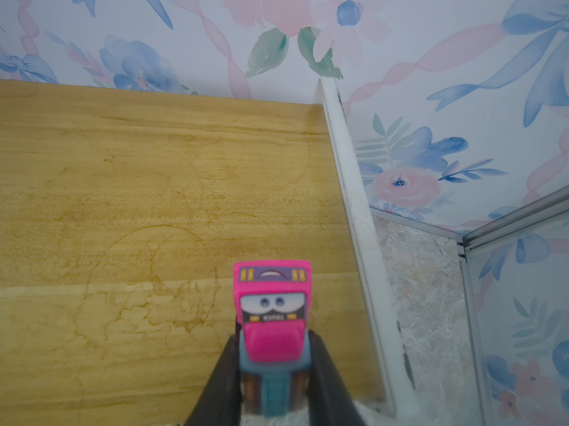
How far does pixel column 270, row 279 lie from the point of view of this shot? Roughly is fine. Estimated at 8 centimetres.
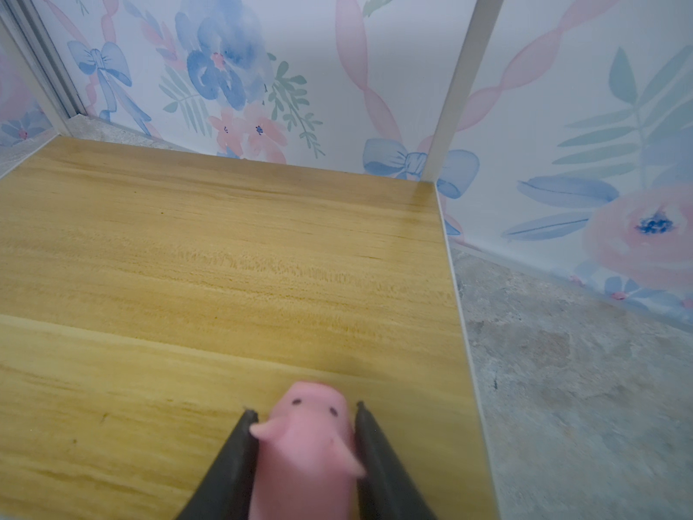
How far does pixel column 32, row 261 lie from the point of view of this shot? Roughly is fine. Estimated at 13 centimetres.
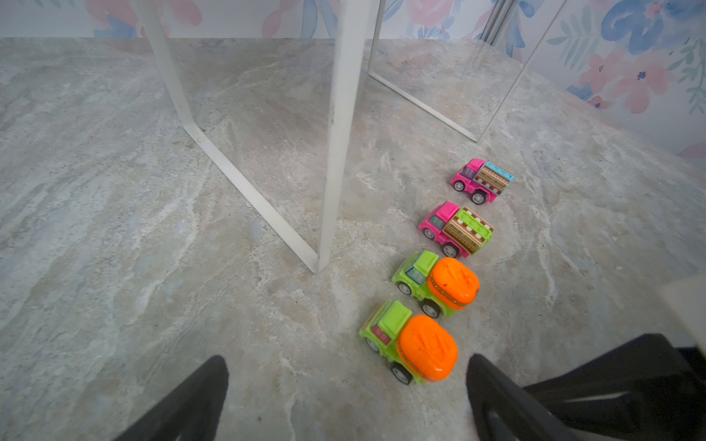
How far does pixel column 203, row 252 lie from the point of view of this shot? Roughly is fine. Estimated at 18 centimetres.
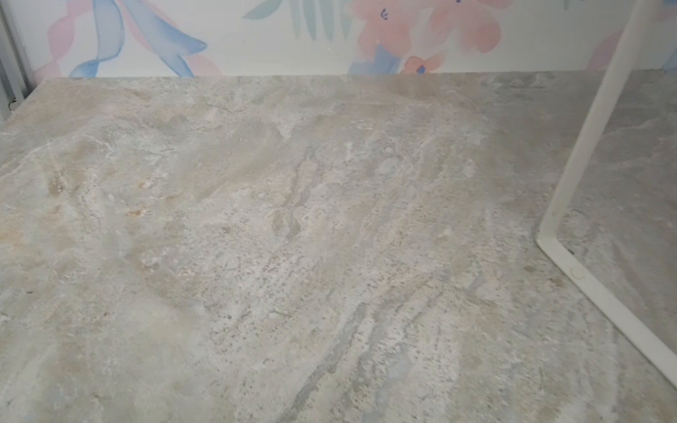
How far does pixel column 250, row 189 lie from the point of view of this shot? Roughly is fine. Estimated at 31 centimetres.
